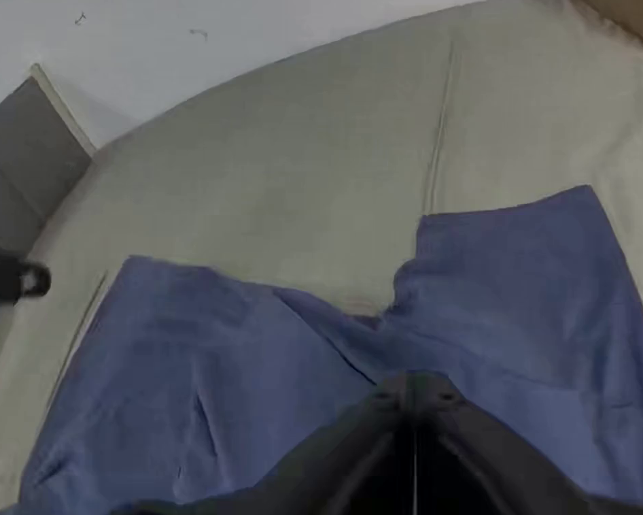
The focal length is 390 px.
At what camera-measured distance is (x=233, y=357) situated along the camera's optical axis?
0.353 metres

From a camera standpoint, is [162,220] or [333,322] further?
[162,220]

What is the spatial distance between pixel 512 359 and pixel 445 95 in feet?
1.285

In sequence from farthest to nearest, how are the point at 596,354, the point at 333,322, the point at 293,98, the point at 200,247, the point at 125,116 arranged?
the point at 125,116 > the point at 293,98 > the point at 200,247 > the point at 333,322 > the point at 596,354

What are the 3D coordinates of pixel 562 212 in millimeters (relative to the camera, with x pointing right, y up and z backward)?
(208, 36, -288)

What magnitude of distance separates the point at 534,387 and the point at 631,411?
6.8cm

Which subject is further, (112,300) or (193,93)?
(193,93)

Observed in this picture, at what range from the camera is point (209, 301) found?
1.348ft

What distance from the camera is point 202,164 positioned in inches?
26.00

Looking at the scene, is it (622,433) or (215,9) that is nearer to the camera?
(622,433)

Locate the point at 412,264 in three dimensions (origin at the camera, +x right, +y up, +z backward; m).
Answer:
(0.078, -0.007, -0.327)

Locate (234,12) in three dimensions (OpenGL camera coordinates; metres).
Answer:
(-0.250, 0.596, -0.836)

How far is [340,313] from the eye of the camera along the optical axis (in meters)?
0.327

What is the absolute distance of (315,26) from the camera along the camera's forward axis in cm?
84.4

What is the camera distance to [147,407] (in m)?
0.359

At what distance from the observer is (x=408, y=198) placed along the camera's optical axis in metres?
0.385

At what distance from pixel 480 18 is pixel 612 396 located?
75.9 cm

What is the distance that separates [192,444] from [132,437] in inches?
3.38

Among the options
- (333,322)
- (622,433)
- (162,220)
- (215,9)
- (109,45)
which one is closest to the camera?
(622,433)

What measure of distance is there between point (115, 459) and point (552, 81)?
68.4 centimetres

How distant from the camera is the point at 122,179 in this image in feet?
2.707

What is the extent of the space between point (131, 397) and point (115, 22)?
0.996 meters

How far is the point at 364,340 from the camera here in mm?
292
